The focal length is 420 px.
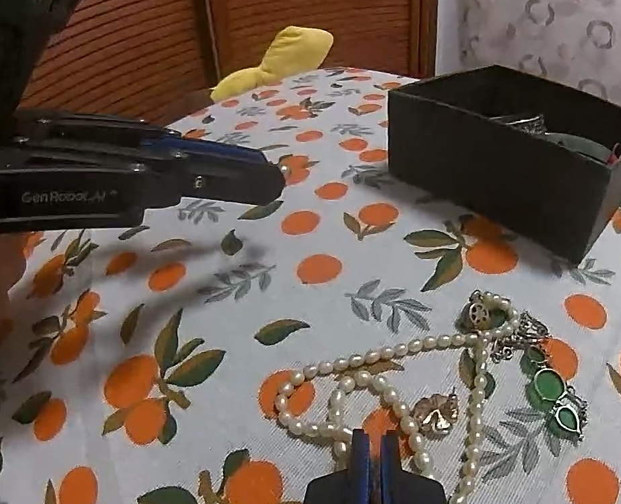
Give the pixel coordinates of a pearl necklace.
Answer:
[377,389]

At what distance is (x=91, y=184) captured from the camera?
0.109m

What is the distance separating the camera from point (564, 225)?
17.2cm

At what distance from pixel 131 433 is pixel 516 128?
0.209 metres

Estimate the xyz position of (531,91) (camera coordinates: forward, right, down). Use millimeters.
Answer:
(262, 155, -128)

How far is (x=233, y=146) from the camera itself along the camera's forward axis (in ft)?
0.634

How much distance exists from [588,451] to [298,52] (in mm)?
674

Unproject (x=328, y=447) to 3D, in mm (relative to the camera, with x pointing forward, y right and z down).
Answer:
(126, 5, 64)

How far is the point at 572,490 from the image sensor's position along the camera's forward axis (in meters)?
0.097

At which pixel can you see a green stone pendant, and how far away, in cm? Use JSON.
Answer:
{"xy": [552, 389], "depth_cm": 12.6}

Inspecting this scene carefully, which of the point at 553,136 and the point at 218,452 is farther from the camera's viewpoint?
the point at 553,136

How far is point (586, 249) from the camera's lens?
17.3 centimetres

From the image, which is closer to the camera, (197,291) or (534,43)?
(197,291)

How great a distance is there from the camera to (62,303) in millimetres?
210

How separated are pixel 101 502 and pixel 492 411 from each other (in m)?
0.148

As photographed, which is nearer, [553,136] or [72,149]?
[72,149]

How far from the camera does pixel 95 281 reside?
0.219m

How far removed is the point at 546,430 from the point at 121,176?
0.160 m

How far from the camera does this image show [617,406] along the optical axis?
0.379 ft
